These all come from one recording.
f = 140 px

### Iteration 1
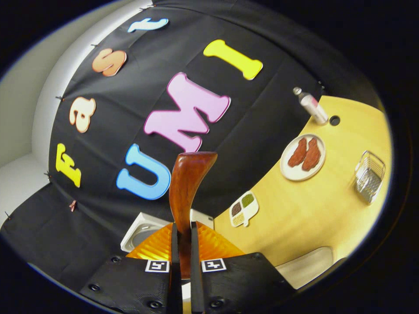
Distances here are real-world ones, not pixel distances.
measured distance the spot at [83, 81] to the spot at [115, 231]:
1187 millimeters.

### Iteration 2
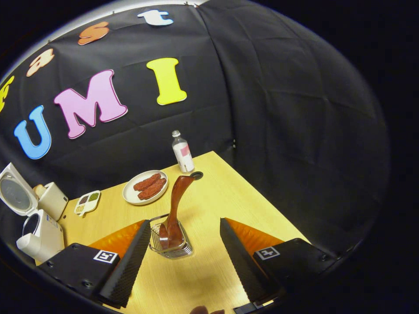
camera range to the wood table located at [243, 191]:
415 millimeters.
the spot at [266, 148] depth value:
746 millimeters.
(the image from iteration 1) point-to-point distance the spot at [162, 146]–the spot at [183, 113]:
202 millimeters.

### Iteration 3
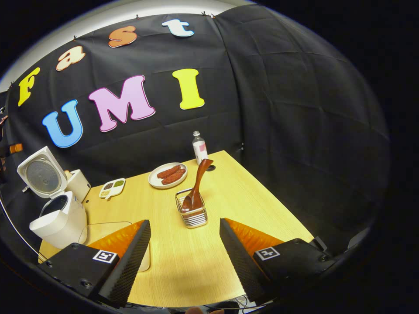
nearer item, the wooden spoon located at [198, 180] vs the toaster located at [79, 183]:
The wooden spoon.
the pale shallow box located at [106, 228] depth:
348 millimeters.
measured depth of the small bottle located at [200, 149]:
657 millimeters.
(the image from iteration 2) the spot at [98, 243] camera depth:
63 millimeters.

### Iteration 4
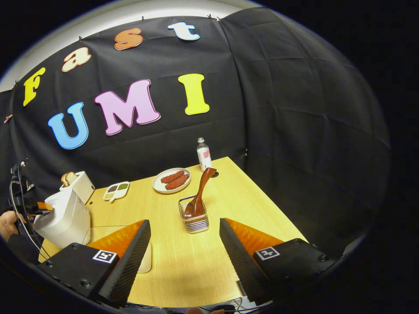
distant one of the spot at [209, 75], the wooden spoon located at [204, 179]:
The spot at [209, 75].
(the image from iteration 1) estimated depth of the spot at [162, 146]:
637 millimeters.
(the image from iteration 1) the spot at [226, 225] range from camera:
612 millimeters.
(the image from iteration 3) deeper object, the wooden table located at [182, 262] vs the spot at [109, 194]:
The spot at [109, 194].
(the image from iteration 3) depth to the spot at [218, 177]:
594 millimeters.
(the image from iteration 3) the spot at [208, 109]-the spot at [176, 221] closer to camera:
The spot at [176, 221].
